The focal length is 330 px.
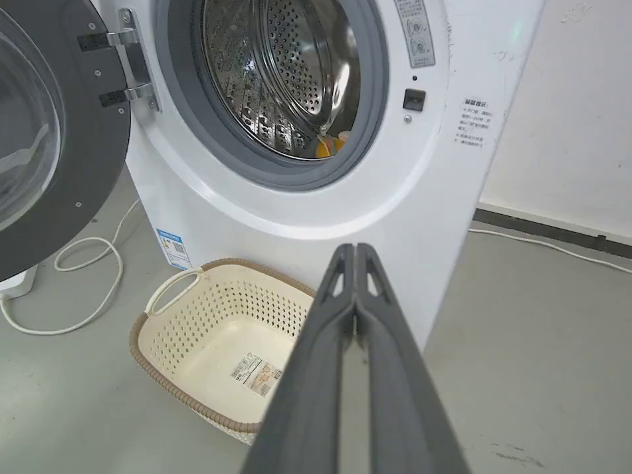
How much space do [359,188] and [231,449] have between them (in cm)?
45.7

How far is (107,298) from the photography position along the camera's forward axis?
777 mm

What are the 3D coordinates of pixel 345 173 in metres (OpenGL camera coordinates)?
(0.040, 0.089, -0.455)

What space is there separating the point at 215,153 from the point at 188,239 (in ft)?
0.760

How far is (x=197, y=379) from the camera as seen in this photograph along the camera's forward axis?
2.011ft

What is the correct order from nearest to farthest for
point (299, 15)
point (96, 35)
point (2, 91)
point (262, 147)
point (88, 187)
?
point (2, 91) → point (96, 35) → point (88, 187) → point (262, 147) → point (299, 15)

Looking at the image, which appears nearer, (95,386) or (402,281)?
(402,281)

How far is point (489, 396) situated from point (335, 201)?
0.459 meters

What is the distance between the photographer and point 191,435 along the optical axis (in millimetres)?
547

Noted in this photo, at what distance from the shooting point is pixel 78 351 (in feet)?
2.208

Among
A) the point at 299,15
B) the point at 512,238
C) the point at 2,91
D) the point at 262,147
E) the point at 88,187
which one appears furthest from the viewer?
the point at 512,238

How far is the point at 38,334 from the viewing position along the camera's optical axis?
708 mm

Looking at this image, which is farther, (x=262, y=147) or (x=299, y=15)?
(x=299, y=15)

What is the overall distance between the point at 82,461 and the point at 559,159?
114.3cm

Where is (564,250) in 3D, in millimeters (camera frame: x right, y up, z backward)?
(688, -37, -835)

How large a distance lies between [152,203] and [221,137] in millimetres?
239

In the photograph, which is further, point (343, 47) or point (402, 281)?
point (343, 47)

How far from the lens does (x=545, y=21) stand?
62.7 cm

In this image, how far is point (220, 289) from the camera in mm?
659

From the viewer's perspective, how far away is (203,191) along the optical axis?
595 millimetres

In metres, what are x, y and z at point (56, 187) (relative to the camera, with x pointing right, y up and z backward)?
(-0.357, 0.068, -0.470)

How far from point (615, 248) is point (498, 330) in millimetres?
469

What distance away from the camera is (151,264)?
2.825 feet
